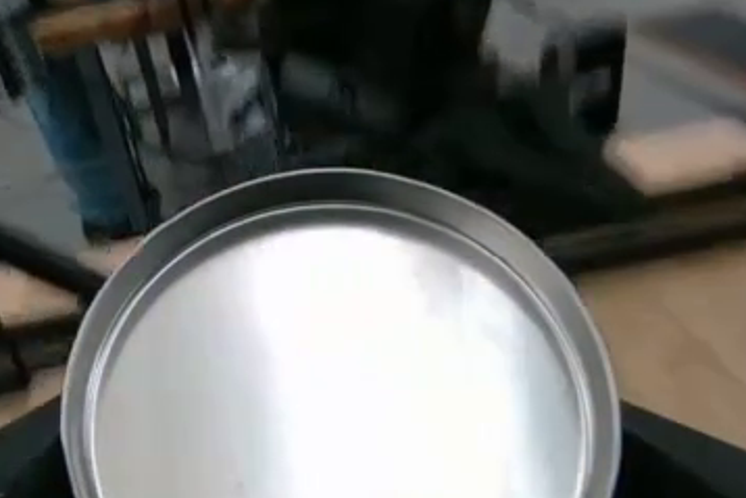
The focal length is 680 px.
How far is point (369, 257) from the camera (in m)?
0.099
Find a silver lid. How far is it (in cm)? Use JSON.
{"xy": [344, 405], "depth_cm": 9.0}
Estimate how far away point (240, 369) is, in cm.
9.4
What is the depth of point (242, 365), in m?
0.095
